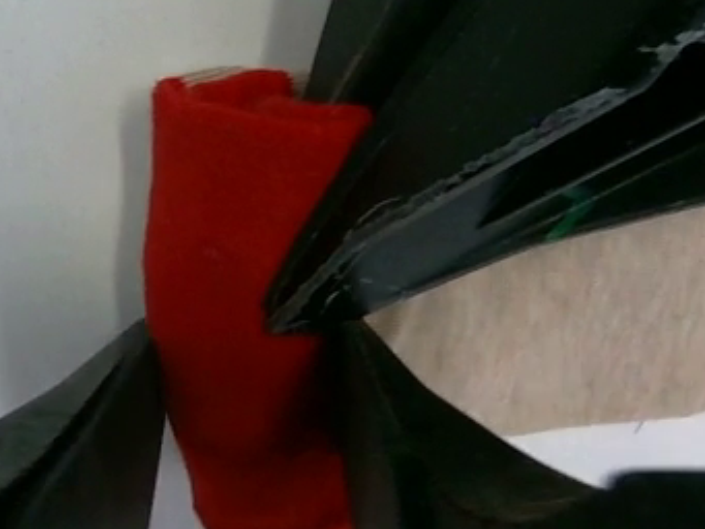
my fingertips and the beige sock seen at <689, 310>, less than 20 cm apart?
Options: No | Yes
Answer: Yes
